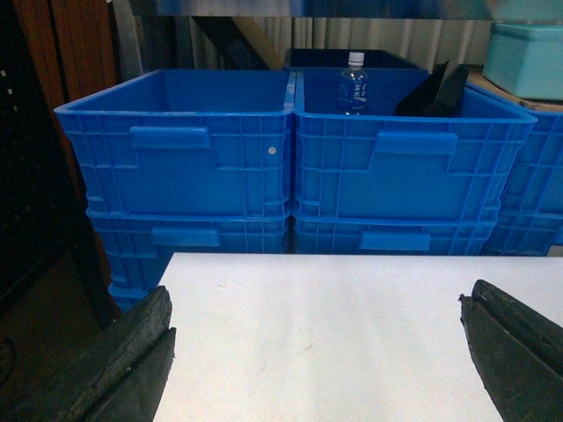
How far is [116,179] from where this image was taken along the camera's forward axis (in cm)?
49.4

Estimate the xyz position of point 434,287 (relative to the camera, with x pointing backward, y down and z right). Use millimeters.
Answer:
(-477, 93, 195)

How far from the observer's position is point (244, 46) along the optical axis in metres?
1.210

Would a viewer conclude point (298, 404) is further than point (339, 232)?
No

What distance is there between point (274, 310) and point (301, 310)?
0.033 meters

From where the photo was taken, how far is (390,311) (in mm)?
440

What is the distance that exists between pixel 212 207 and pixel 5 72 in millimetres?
564

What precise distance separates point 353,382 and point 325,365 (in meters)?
0.033

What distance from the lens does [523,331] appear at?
0.080 meters

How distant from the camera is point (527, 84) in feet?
1.811

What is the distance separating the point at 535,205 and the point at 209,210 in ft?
1.637

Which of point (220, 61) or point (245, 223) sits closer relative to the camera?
point (245, 223)

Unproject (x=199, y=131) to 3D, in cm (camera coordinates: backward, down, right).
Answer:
(-44.2, -11.0, -11.3)

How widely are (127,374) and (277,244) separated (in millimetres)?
474

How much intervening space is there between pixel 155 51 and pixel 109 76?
0.393 feet

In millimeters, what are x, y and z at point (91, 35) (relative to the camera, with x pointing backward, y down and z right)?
(-759, -398, -428)

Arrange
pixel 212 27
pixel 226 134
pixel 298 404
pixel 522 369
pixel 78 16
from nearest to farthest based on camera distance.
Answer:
pixel 522 369 → pixel 298 404 → pixel 226 134 → pixel 78 16 → pixel 212 27

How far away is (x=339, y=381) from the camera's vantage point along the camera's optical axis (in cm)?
35.3

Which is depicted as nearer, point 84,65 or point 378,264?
point 378,264

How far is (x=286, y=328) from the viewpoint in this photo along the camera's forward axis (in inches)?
16.34

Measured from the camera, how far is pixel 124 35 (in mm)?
701

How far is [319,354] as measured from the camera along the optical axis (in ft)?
1.254

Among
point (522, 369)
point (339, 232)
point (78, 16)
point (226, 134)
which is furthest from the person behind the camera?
point (78, 16)
